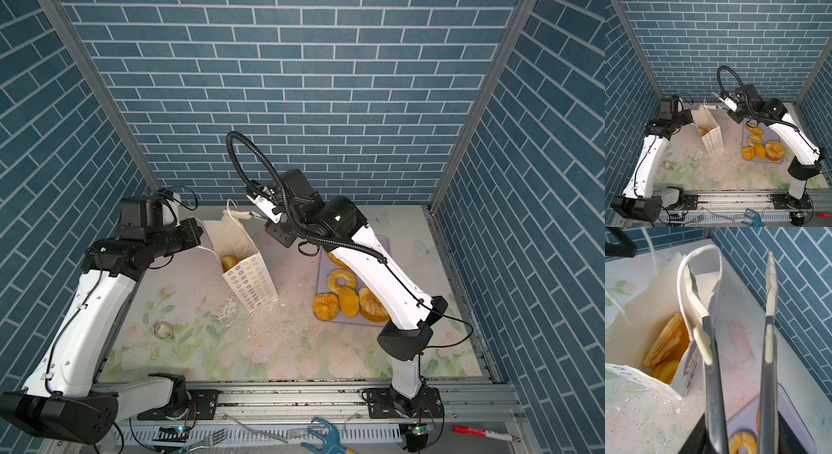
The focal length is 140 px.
1. I want to know the distance between the gripper fingertips and the upright bag golden-orange fake bread @ (664, 340). No need to be exact.
29 cm.
